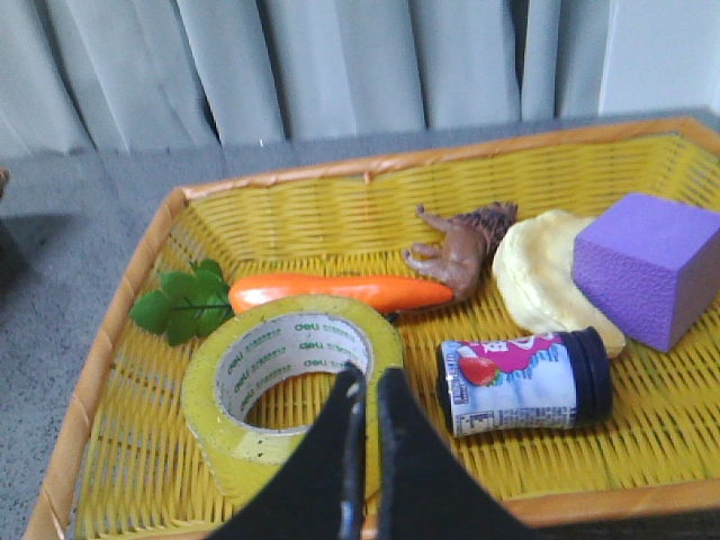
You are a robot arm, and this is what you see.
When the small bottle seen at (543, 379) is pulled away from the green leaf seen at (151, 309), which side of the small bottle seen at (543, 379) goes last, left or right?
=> left
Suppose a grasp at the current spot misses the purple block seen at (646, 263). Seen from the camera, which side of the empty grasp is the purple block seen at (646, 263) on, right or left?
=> right
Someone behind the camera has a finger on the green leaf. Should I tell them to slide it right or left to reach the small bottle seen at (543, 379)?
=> right
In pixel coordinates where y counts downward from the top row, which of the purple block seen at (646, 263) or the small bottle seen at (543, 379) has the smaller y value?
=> the purple block
